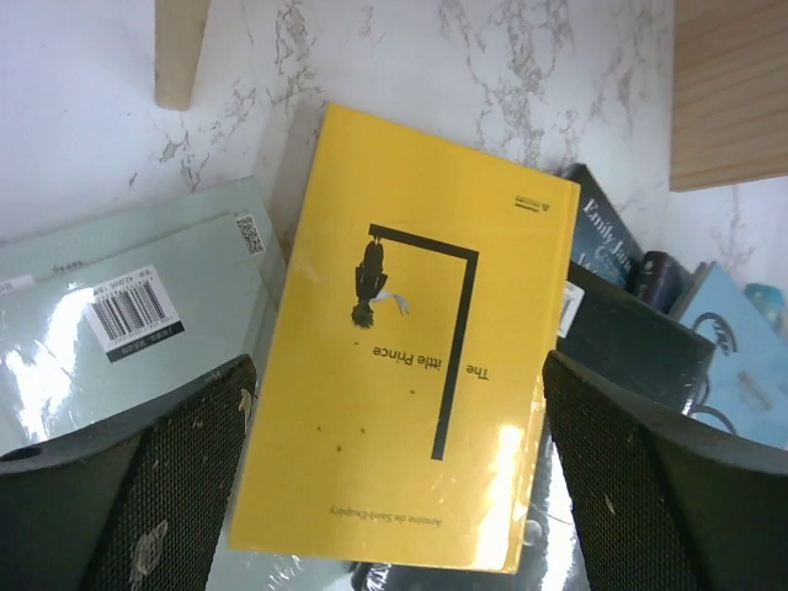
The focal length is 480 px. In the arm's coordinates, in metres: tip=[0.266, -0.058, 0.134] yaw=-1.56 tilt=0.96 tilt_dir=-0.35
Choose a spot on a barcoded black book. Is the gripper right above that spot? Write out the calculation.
Barcoded black book: at (611, 333)
Spot straight below the gripper: (311, 336)
Error right in the picture ≈ 0.178 m
Error up in the picture ≈ -0.005 m
Picture right, in the arm's axes = (cos(yaw), sin(yaw)) = (cos(-1.56), sin(-1.56)) = (0.011, -1.000)
Picture up, in the arm's axes = (-sin(yaw), cos(yaw)) = (1.000, 0.011)
Move = error right * picture right + error up * picture up = 0.178 * (0.011, -1.000) + (-0.005) * (1.000, 0.011) = (-0.003, -0.178) m
New position = tip + move = (0.266, -0.058) + (-0.003, -0.178) = (0.263, -0.236) m
Distance to move = sqrt((-0.003)^2 + (-0.178)^2) = 0.178 m
Lined up (within 0.02 m)? 0.178 >= 0.02, so no
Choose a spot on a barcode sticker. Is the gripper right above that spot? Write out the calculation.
Barcode sticker: at (132, 314)
Spot straight below the gripper: (311, 336)
Error right in the picture ≈ -0.077 m
Error up in the picture ≈ 0.012 m
Picture right, in the arm's axes = (cos(yaw), sin(yaw)) = (cos(-1.56), sin(-1.56)) = (0.011, -1.000)
Picture up, in the arm's axes = (-sin(yaw), cos(yaw)) = (1.000, 0.011)
Move = error right * picture right + error up * picture up = -0.077 * (0.011, -1.000) + 0.012 * (1.000, 0.011) = (0.011, 0.077) m
New position = tip + move = (0.266, -0.058) + (0.011, 0.077) = (0.277, 0.019) m
Distance to move = sqrt(0.011^2 + 0.077^2) = 0.078 m
Lined up (within 0.02 m)? 0.078 >= 0.02, so no
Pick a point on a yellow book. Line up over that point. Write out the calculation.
Yellow book: at (392, 454)
Spot straight below the gripper: (311, 336)
Error right in the picture ≈ 0.036 m
Error up in the picture ≈ -0.059 m
Picture right, in the arm's axes = (cos(yaw), sin(yaw)) = (cos(-1.56), sin(-1.56)) = (0.011, -1.000)
Picture up, in the arm's axes = (-sin(yaw), cos(yaw)) = (1.000, 0.011)
Move = error right * picture right + error up * picture up = 0.036 * (0.011, -1.000) + (-0.059) * (1.000, 0.011) = (-0.059, -0.037) m
New position = tip + move = (0.266, -0.058) + (-0.059, -0.037) = (0.207, -0.095) m
Distance to move = sqrt((-0.059)^2 + (-0.037)^2) = 0.070 m
Lined up already (within 0.02 m)? 0.070 >= 0.02, so no
